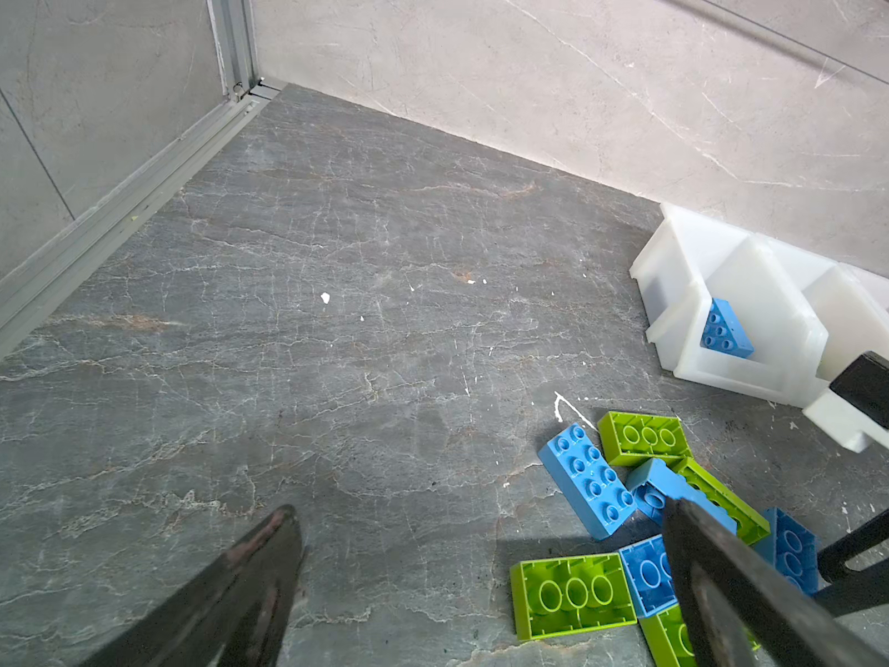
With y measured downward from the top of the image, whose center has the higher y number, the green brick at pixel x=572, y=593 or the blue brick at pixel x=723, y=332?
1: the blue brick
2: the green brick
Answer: 2
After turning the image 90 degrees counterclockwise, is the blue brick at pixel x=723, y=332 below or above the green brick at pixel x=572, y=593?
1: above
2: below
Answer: 1
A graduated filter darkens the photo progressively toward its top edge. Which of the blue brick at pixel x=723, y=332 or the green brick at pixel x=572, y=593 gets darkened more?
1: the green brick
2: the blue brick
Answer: 2
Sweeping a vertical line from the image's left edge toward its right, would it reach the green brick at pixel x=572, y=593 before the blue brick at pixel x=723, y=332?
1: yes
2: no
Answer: 1
